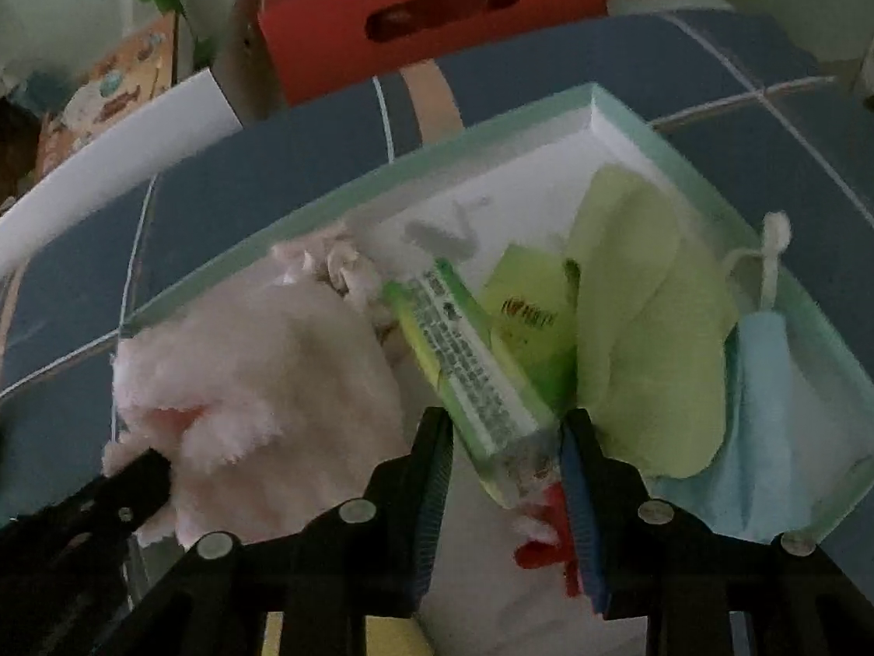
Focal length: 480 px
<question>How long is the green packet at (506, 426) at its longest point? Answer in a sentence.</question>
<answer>The longest visible dimension of the green packet at (506, 426) is 7.1 cm.</answer>
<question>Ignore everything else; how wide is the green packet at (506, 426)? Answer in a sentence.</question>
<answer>Measured across, the green packet at (506, 426) comes to 2.1 cm.</answer>
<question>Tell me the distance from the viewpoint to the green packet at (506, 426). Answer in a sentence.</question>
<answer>In this image, the depth of the green packet at (506, 426) is roughly 11.0 cm.</answer>
